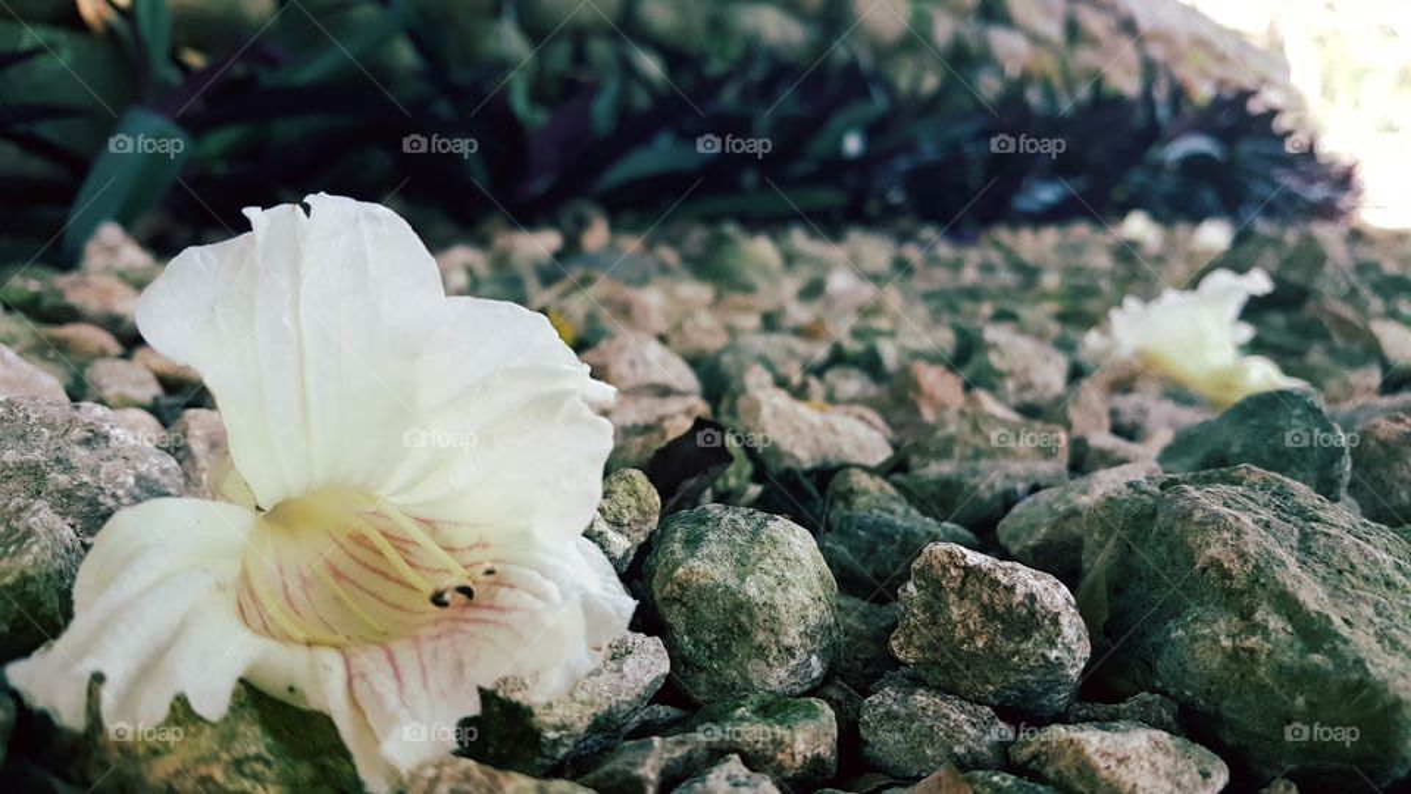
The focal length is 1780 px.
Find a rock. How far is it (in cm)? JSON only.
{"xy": [569, 712], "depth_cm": 23.1}
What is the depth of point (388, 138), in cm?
60.2
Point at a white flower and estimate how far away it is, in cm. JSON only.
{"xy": [1195, 337], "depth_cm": 45.0}
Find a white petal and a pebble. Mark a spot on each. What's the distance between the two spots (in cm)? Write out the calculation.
White petal: pixel (381, 372), depth: about 23.3 cm
Pebble: pixel (991, 631), depth: about 25.1 cm
Offset across the image: about 9.0 cm
Depth offset = 25.1 - 23.3 = 1.8 cm
Straight-line distance = sqrt(offset across the image^2 + depth offset^2) = sqrt(9.0^2 + 1.8^2) = 9.2 cm
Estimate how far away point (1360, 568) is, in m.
0.259
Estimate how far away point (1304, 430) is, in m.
0.316
